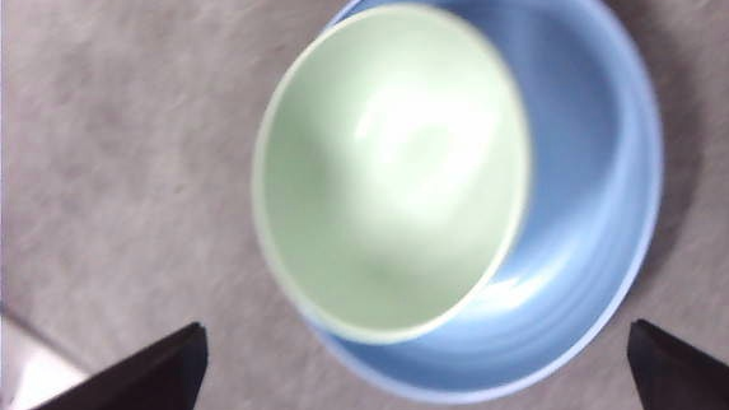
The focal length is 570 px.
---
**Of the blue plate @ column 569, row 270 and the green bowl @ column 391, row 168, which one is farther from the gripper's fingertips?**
green bowl

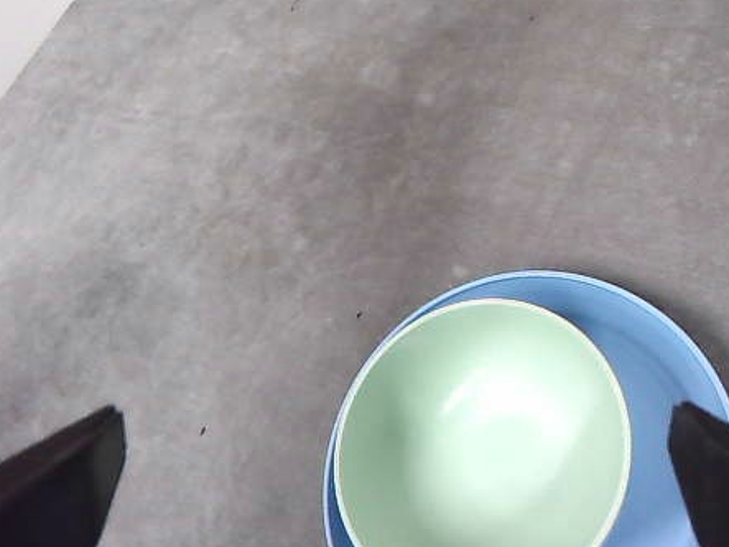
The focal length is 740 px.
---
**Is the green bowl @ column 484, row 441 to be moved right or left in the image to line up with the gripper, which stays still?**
left

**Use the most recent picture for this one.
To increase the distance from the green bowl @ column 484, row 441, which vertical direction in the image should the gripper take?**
up

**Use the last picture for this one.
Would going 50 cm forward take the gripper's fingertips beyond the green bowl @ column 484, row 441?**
yes

